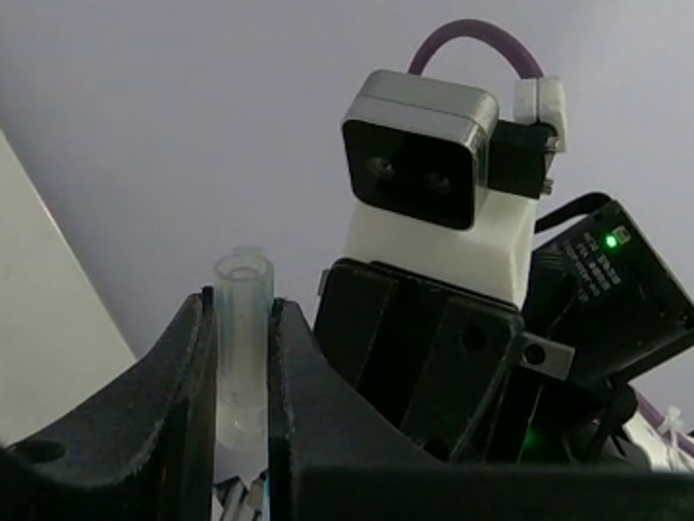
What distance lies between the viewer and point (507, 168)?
8.78 inches

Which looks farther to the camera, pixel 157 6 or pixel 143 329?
pixel 143 329

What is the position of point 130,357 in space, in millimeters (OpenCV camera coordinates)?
(-230, 103, 787)

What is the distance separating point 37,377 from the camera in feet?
2.035

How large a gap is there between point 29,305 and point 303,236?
0.961 feet

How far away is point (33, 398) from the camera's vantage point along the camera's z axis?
603mm

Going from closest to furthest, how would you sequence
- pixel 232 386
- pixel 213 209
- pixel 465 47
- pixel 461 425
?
pixel 232 386, pixel 461 425, pixel 465 47, pixel 213 209

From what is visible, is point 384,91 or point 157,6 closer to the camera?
point 384,91

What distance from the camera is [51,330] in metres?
0.669

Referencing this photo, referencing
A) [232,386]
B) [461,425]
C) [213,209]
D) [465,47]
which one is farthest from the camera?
[213,209]

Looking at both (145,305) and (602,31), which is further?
(145,305)

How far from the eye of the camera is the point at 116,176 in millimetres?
805

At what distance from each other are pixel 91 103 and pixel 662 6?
0.590 metres

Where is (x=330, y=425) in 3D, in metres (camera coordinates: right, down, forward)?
(-0.002, 0.018, 0.086)

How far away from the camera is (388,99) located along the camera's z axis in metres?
0.220

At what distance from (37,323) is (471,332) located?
53.7 centimetres

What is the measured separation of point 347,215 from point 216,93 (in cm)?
18.9

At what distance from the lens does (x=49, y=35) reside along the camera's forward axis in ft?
2.535

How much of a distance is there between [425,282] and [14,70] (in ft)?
2.313

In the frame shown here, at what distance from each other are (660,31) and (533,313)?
1.905ft

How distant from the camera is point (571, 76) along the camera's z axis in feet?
2.531

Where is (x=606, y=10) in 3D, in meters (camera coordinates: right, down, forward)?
(0.255, -0.247, 0.756)

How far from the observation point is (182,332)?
118 mm
